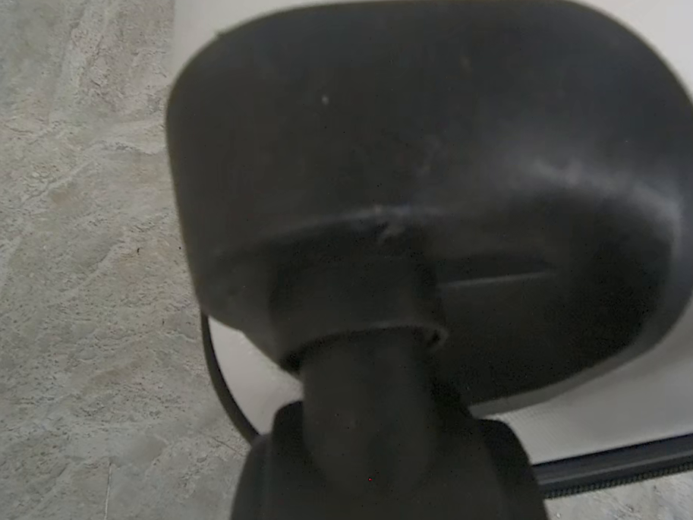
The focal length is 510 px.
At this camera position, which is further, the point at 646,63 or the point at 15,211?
the point at 15,211

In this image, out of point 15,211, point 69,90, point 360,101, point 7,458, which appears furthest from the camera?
point 69,90

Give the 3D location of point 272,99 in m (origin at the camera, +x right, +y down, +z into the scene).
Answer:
(-0.009, -0.018, 0.062)

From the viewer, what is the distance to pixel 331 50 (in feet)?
0.20

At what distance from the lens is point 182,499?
239 mm

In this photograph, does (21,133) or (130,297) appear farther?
(21,133)

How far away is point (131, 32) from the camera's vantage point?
1.065ft

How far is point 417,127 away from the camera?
0.06 m

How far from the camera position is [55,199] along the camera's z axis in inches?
11.11

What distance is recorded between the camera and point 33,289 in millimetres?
265

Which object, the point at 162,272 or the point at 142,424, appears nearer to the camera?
the point at 142,424

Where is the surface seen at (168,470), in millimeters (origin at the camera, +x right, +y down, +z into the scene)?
(-80, 89, 242)

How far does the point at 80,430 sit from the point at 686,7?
266 millimetres

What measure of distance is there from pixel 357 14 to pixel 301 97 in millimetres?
13

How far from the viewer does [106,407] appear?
249 mm

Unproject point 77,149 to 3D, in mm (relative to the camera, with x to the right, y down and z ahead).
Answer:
(-150, -58, 293)

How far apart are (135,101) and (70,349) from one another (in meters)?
0.14

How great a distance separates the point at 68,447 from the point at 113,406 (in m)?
0.02

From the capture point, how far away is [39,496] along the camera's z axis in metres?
0.23

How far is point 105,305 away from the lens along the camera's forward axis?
0.871 feet

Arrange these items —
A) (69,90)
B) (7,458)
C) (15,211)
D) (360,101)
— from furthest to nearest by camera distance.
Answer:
(69,90)
(15,211)
(7,458)
(360,101)

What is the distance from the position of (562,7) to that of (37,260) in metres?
0.28

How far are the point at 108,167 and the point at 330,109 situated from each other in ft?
0.88
